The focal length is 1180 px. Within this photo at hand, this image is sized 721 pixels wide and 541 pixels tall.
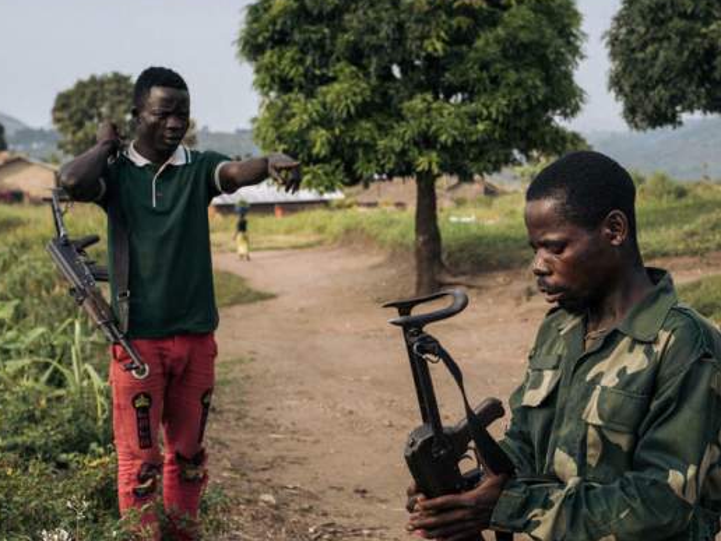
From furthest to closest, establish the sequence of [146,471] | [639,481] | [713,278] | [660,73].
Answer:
[660,73], [713,278], [146,471], [639,481]

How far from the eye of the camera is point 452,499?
92.6 inches

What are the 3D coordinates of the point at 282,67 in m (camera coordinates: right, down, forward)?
(-1.08, -2.86, 16.82)

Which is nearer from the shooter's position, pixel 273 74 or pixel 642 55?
pixel 273 74

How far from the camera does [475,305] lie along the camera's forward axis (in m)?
16.6

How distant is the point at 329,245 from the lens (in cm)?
2887

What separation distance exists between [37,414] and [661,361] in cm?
505

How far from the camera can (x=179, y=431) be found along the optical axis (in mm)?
4602

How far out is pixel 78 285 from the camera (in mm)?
4653

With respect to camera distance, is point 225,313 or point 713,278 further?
point 225,313

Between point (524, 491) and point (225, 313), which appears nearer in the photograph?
point (524, 491)

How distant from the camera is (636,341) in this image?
233cm

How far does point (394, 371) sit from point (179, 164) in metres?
7.43

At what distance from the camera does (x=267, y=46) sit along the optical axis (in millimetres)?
17312

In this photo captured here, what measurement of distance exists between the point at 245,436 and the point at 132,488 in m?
4.16

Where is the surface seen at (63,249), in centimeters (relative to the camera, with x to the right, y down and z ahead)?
(-119, -8, 488)

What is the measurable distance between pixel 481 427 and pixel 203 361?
7.95ft

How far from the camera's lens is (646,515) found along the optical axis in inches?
86.0

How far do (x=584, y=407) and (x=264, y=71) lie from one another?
15060 mm

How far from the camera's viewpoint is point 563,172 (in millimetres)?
2434

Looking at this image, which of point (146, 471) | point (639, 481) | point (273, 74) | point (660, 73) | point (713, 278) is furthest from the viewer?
point (660, 73)

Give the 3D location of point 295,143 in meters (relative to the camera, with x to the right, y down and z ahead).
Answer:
(-0.90, -1.77, 16.57)

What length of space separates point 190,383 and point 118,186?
0.81 meters
